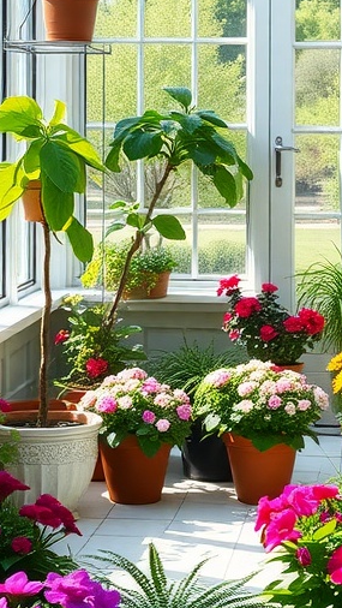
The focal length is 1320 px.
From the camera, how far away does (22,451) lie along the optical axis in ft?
16.3

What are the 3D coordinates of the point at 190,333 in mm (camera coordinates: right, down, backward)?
(101, 154, -6950)

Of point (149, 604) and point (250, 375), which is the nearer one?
point (149, 604)

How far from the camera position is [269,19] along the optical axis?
6.82m

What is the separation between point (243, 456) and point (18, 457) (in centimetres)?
96

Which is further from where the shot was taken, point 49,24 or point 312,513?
point 49,24

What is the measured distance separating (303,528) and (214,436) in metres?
2.88

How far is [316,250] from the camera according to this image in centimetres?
691

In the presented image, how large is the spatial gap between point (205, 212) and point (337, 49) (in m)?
1.10

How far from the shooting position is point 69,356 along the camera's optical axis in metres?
6.67

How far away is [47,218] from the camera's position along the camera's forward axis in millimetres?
4622

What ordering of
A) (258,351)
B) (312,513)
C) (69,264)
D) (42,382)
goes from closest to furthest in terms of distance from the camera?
1. (312,513)
2. (42,382)
3. (258,351)
4. (69,264)

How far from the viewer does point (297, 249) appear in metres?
6.94

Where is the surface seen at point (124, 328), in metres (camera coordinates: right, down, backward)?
(-0.22, 0.11, -6.20)

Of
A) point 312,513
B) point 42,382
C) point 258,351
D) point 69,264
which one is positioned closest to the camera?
point 312,513

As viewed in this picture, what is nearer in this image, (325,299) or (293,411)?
(293,411)

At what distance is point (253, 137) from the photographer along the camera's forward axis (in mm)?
6893

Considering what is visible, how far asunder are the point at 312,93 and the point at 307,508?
14.2 ft

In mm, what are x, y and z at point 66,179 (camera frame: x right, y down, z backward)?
(-361, -430, -4571)

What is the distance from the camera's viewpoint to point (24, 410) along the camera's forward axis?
18.4 ft

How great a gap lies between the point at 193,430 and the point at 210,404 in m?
0.41

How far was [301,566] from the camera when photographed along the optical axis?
2.80 meters

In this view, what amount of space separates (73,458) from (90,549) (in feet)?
1.45
